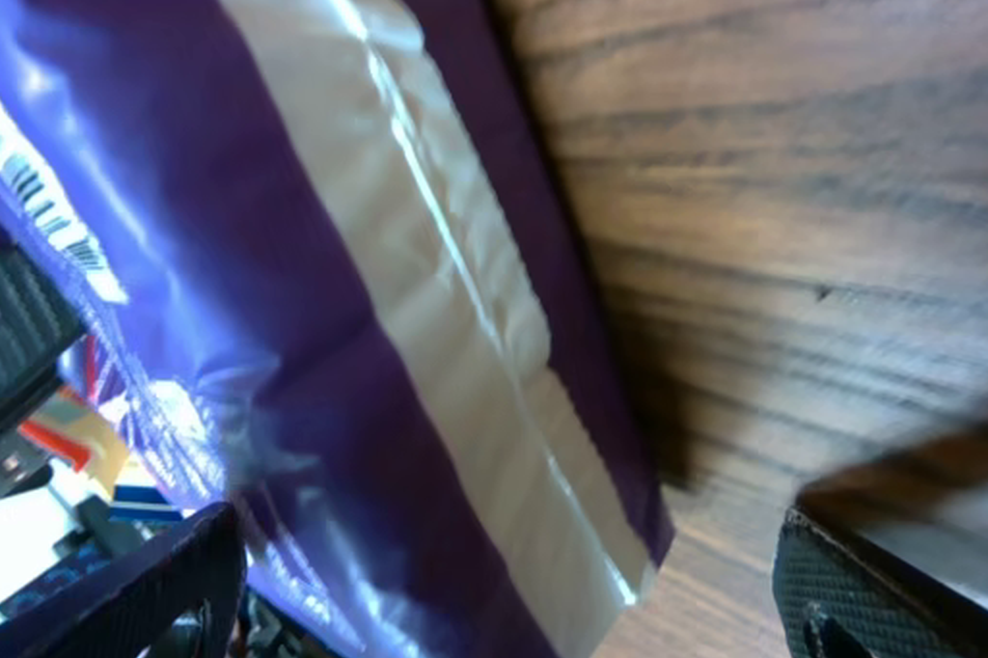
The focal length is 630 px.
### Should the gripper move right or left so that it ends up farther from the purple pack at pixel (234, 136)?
Right

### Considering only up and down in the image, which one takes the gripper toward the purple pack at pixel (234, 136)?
Up

